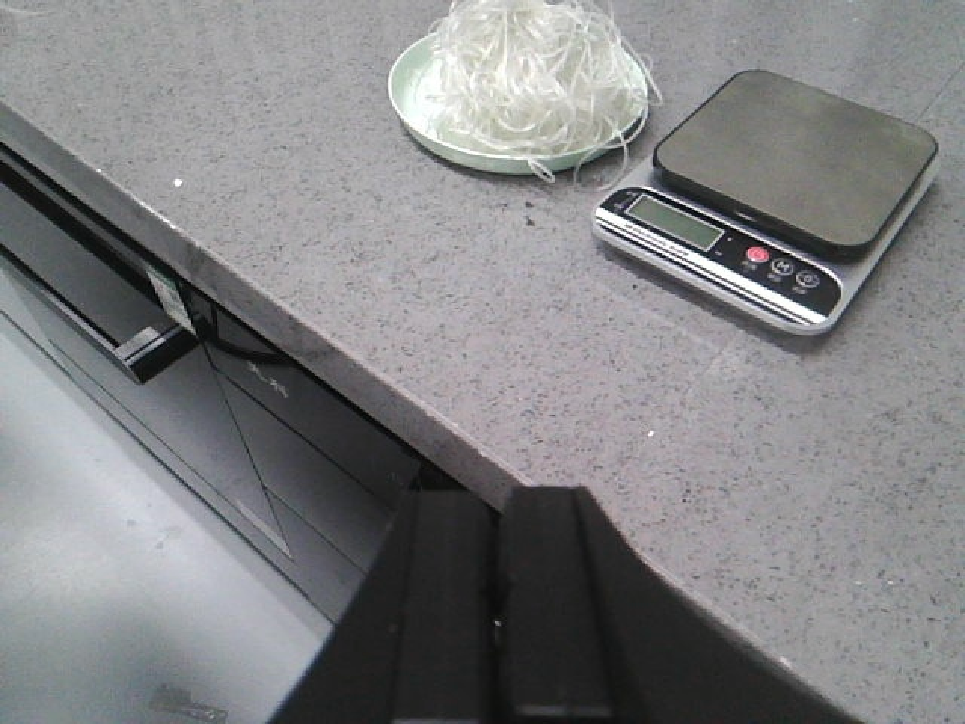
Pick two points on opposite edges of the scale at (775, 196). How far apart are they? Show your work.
Real size ~ 14.2 cm
Opposite edges: (665, 138), (887, 247)
Size in pixels = sqrt((887 - 665)**2 + (247 - 138)**2) = 247 px
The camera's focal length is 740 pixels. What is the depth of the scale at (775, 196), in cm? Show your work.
Depth = focal length * real size / size in pixels = 740 * 14.2 / 247 = 42.5 cm
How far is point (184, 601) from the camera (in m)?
1.140
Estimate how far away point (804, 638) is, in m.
0.302
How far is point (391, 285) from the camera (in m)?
0.428
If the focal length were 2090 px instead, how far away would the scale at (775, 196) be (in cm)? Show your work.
Depth = focal length * real size / size in pixels = 2090 * 14.2 / 247 = 120.2 cm
